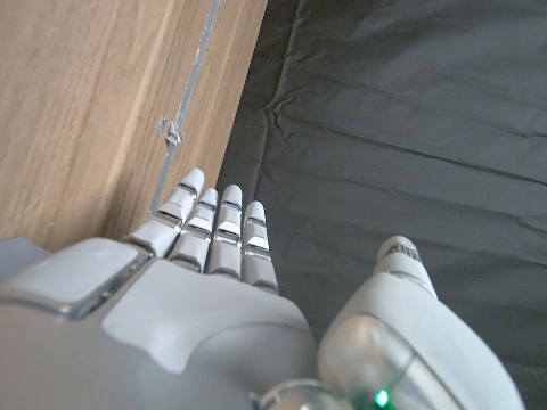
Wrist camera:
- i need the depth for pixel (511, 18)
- Approximately 636 mm
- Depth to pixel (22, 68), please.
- Approximately 101 mm
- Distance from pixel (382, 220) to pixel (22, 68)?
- Approximately 570 mm
